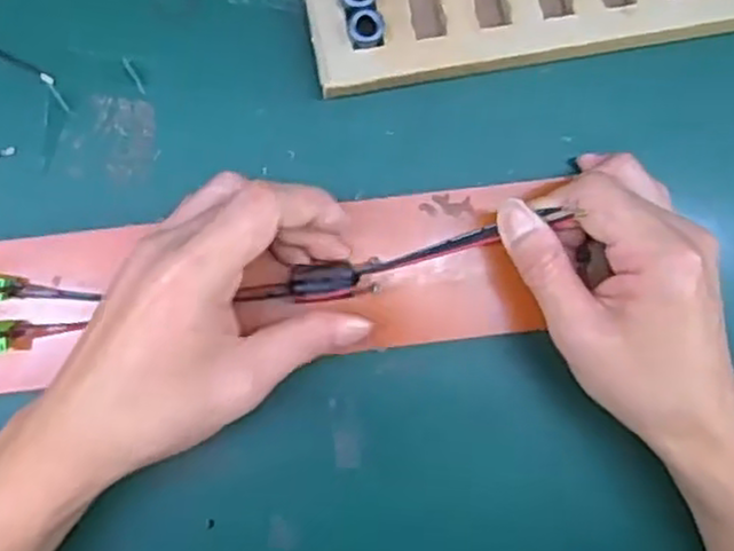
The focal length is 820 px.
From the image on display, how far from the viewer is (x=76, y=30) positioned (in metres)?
0.399

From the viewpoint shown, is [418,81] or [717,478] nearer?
[717,478]

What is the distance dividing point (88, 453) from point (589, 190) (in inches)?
9.06

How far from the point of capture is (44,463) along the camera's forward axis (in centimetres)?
32.5

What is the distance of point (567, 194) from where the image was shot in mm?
353

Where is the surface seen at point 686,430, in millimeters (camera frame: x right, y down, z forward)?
(132, 63, 349)

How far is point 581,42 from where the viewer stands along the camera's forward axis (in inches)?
15.25

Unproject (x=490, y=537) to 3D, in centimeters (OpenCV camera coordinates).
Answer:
(6.0, 12.7, 41.4)

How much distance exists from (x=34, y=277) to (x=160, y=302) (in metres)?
0.108

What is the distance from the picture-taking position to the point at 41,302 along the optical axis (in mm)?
392

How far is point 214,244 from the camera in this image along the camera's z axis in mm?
311

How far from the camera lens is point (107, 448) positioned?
1.066ft

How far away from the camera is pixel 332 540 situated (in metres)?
0.404

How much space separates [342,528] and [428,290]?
122 millimetres

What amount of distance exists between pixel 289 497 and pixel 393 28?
229mm

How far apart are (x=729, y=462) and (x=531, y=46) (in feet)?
0.665

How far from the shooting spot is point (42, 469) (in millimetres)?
325

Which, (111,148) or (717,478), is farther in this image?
(111,148)

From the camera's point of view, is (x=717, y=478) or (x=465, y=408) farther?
(x=465, y=408)

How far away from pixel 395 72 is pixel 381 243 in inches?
3.23

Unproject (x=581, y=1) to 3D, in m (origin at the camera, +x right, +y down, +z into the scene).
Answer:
(0.103, -0.132, 0.385)
